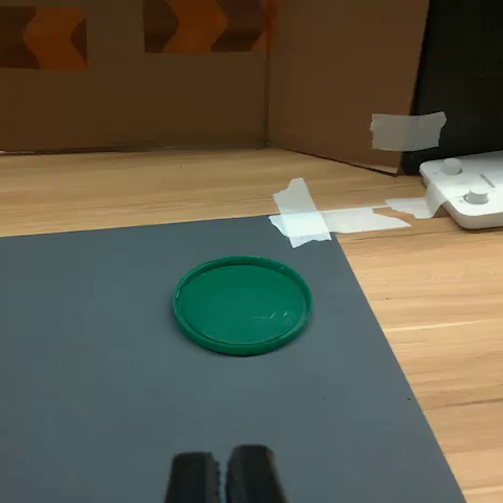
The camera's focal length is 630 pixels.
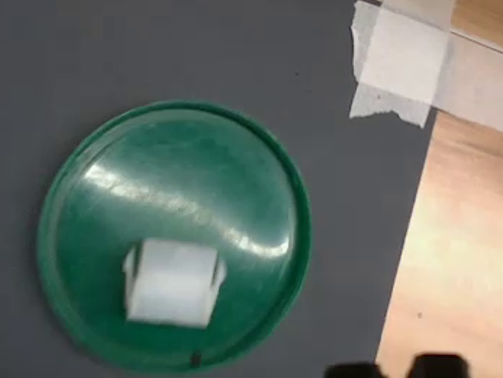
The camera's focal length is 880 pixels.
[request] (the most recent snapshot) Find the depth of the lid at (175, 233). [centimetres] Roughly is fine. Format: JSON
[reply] {"result_cm": 29}
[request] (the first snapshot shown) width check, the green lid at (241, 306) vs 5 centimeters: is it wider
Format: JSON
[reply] {"result": true}
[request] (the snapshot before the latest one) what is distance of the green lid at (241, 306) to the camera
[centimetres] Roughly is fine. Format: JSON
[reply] {"result_cm": 40}
